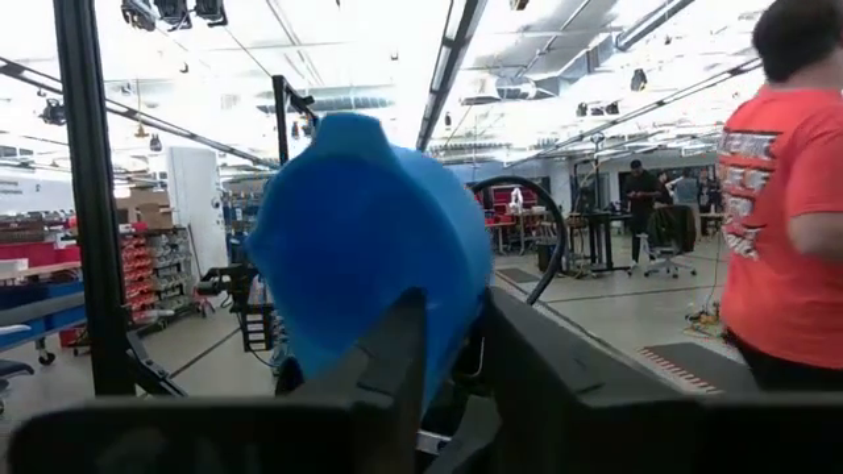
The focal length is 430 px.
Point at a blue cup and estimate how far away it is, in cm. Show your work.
Position in the image: (370, 231)
Edges: (261, 208), (477, 316)
Apparent size = sqrt((477 - 261)^2 + (316 - 208)^2) = 241 px
True size ≈ 6.4 cm
Depth = focal length * true size / apparent size = 430 * 6.4 / 241 = 11.4 cm
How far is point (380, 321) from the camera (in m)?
0.08
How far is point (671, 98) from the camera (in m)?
5.45
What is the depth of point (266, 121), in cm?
530.9
